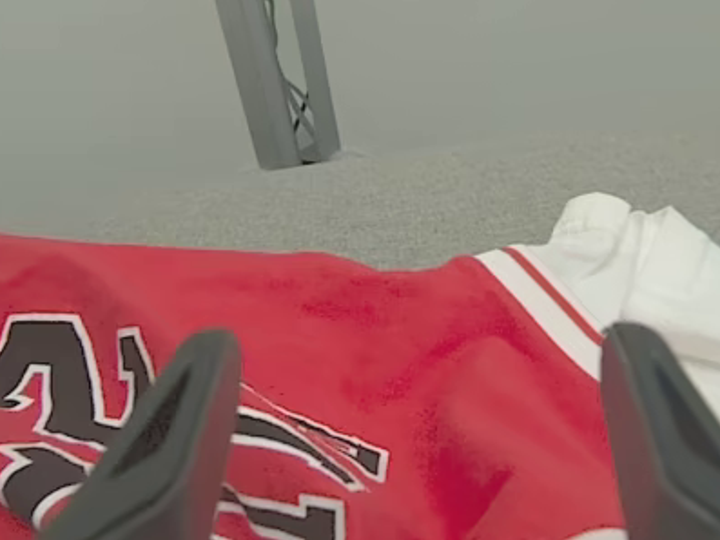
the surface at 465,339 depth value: 25.2cm
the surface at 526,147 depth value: 41.8cm
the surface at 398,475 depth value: 21.1cm
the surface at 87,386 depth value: 24.8cm
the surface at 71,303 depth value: 28.1cm
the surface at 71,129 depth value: 70.5cm
